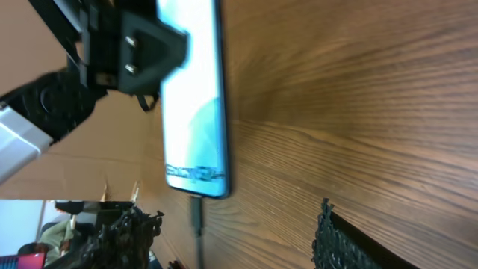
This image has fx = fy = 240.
(1) Before approaching the phone, how far must I move horizontally and vertically to be lined up, in centimeters? Format: JSON Count right and down as positive.
Solution: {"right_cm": -2.7, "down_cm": -2.9}
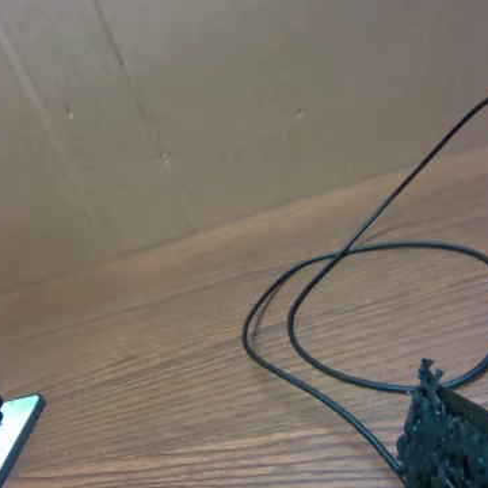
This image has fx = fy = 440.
(2) Before approaching the phone, how far must I move horizontally and vertically to be lined up, in centimeters? Format: JSON Positive means right and down.
Solution: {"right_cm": -17.8, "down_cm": 25.7}
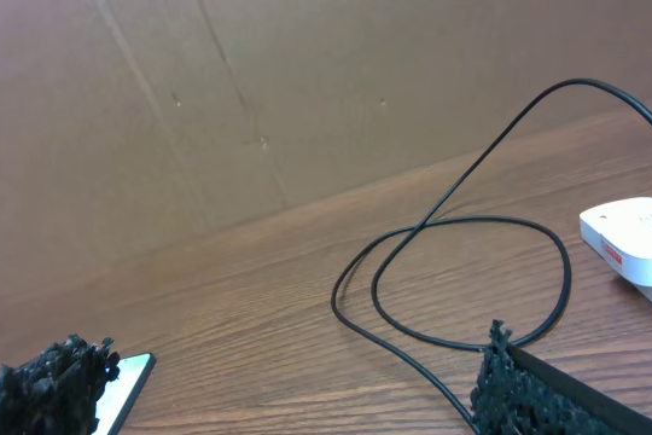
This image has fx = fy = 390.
(3) Before approaching the phone, how far must I move horizontally and vertically to be lined up, in centimeters? Format: JSON Use signs: + is right and down.
Solution: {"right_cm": -17.8, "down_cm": 25.7}
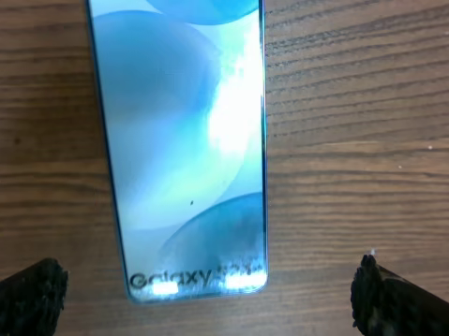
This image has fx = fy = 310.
(4) Before approaching the phone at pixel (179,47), how far must I move horizontally and vertically to be lined up, in centimeters? Format: JSON Use signs: + is right and down.
Solution: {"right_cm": -1.5, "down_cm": -6.2}
